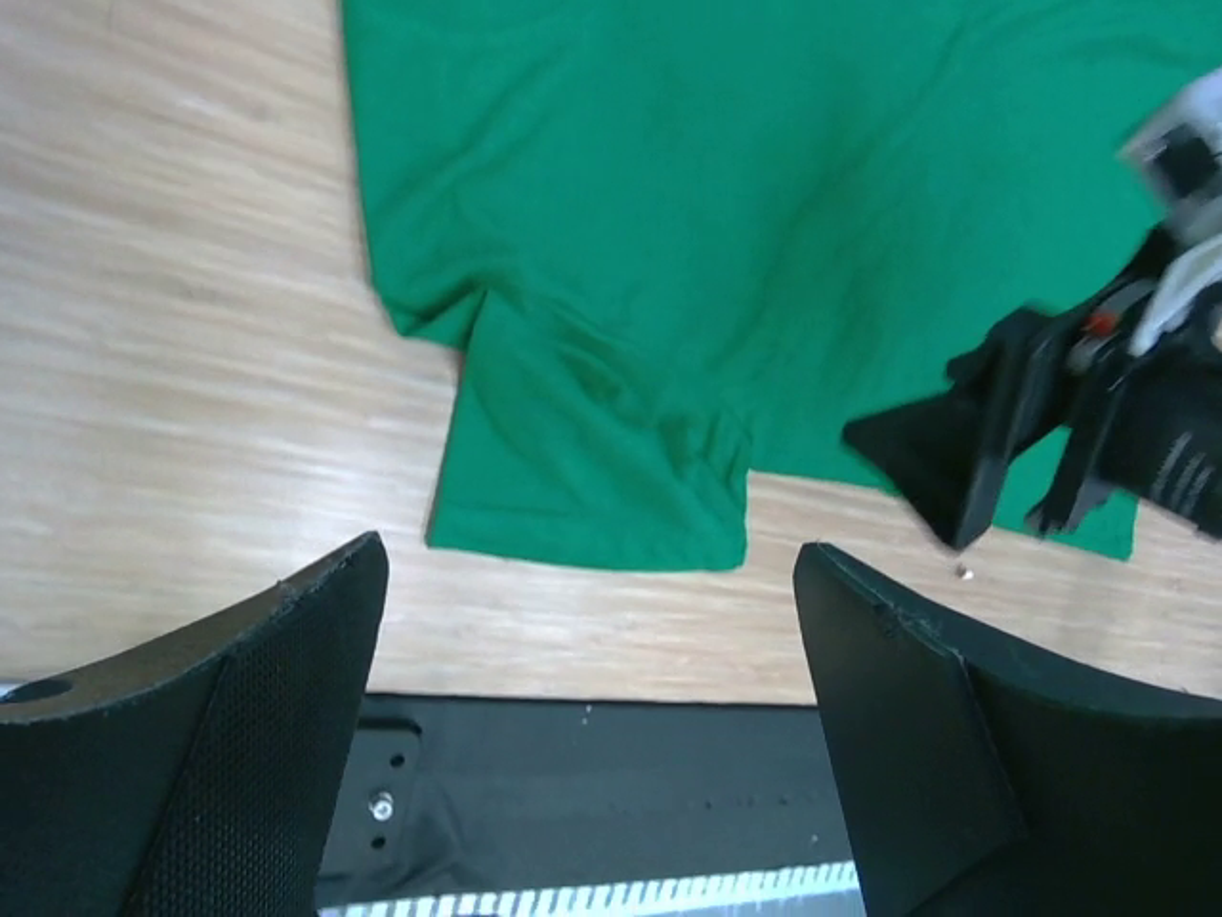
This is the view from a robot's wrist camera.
Depth reading at the sleeve seen at (x=592, y=457)?
A: 695mm
B: 353mm
-> B
open gripper how much for the sleeve seen at (x=592, y=457)?
A: 105mm
B: 68mm
-> A
Where along the depth axis is the cloth seen at (x=707, y=234), counting from the camera?
A: 189mm
B: 671mm
C: 356mm
-> C
In three-dimensional space, how far apart are the sleeve seen at (x=592, y=457) and the cloth seen at (x=707, y=234)?
A: 119mm
B: 70mm
-> A
